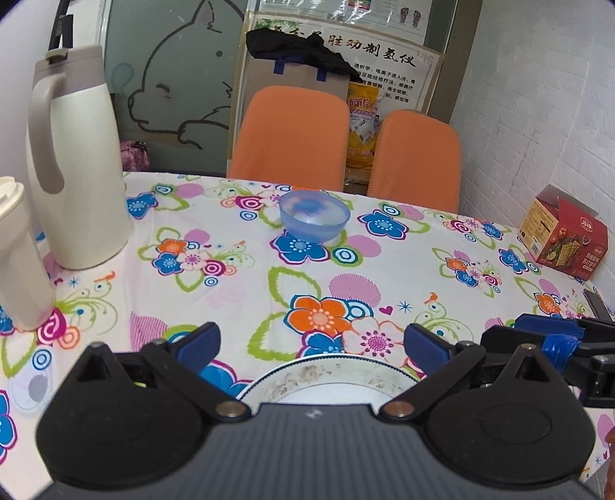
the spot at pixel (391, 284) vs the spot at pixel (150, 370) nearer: The spot at pixel (150, 370).
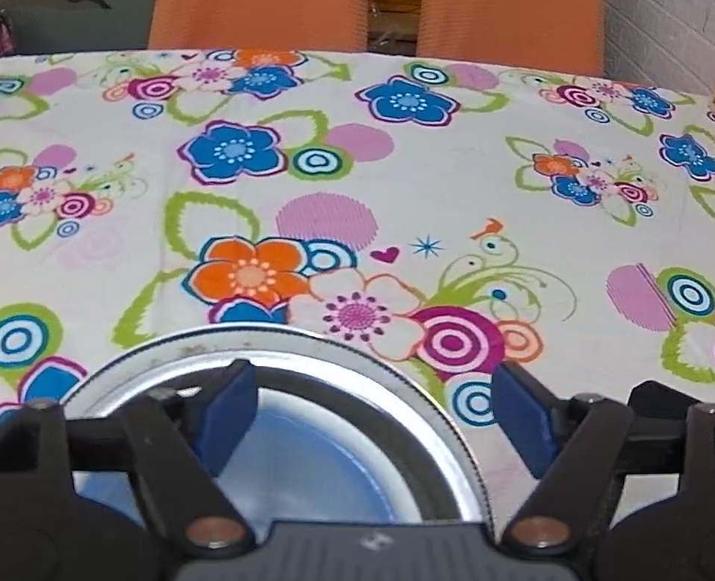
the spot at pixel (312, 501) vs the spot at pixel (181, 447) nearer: The spot at pixel (181, 447).
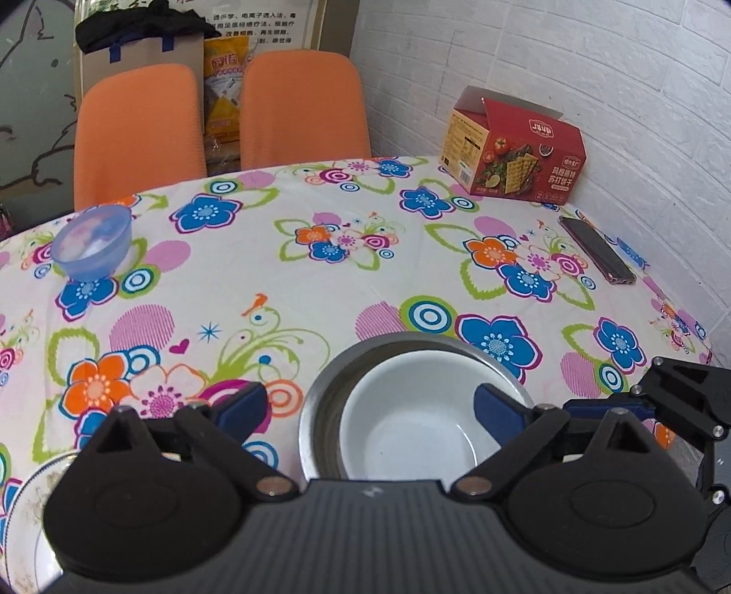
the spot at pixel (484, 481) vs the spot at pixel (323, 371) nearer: The spot at pixel (484, 481).
